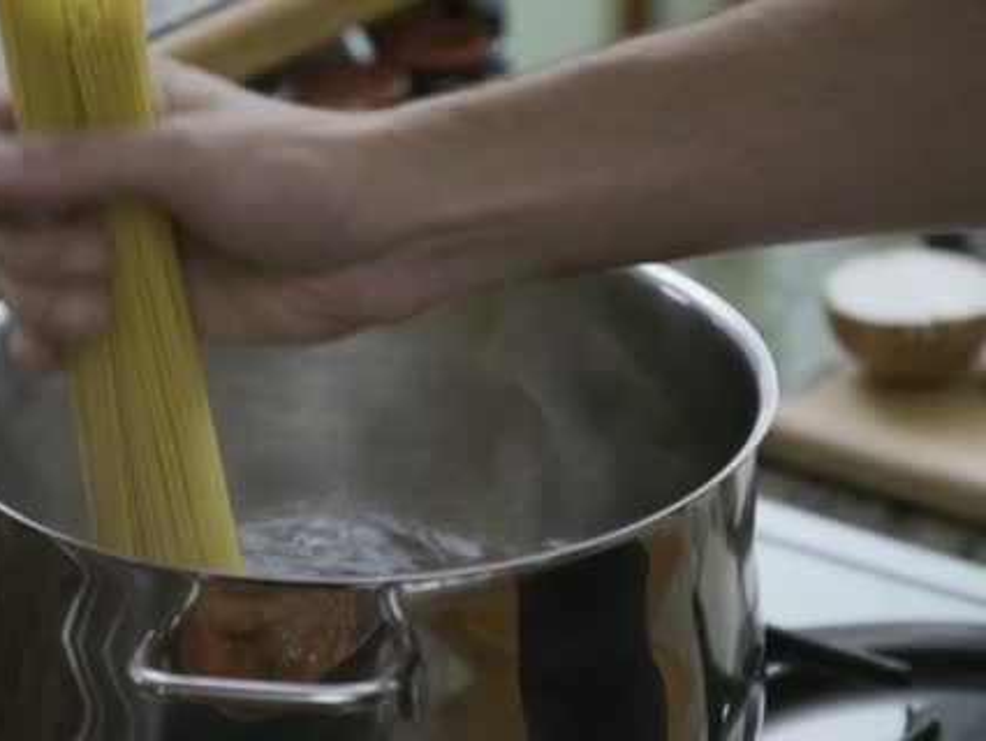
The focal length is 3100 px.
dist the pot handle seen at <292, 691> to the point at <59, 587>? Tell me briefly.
approx 2.9 inches
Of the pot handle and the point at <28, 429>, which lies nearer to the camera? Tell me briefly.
Closer: the pot handle
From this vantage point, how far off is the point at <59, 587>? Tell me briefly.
Somewhere near 33.4 inches.
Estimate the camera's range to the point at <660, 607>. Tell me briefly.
33.7 inches from the camera.
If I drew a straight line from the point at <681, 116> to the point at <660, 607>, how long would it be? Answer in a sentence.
It's about 5.6 inches.
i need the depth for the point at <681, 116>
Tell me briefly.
Approximately 35.1 inches.
